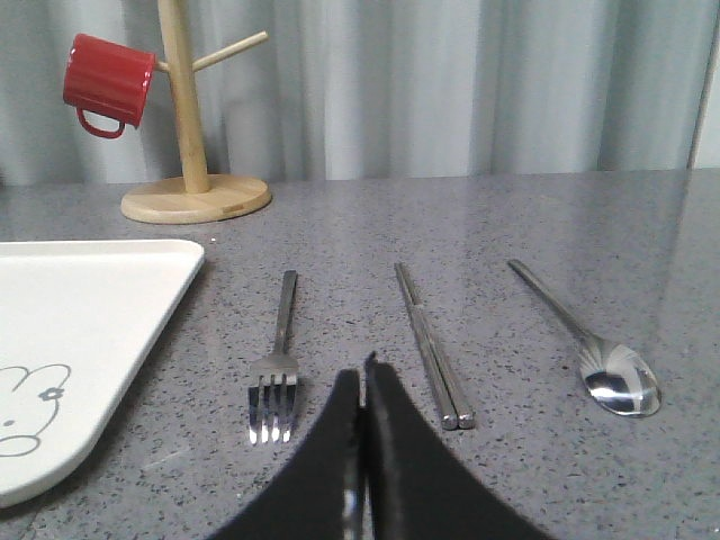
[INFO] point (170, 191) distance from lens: 0.59 m
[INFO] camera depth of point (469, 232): 0.50 m
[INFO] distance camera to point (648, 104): 0.66 m
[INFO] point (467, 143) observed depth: 0.66 m
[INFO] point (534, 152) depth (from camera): 0.68 m
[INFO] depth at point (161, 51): 0.61 m
